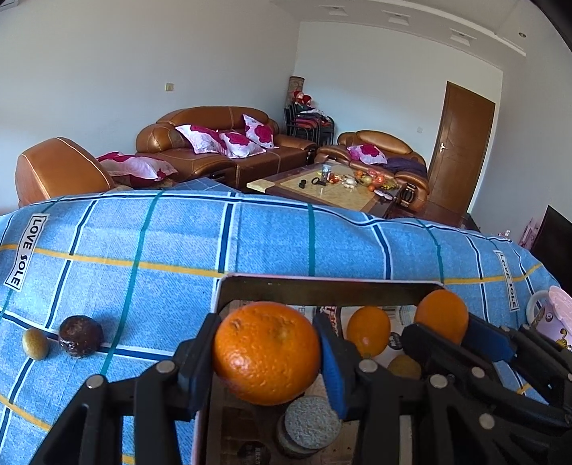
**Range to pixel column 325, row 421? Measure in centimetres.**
9.7cm

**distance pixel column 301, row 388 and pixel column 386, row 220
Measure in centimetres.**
22.6cm

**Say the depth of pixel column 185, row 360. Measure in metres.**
0.073m

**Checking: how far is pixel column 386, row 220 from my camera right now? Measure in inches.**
10.4in

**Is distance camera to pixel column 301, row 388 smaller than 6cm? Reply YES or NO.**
NO

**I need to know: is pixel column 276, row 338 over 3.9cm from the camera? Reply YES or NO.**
YES

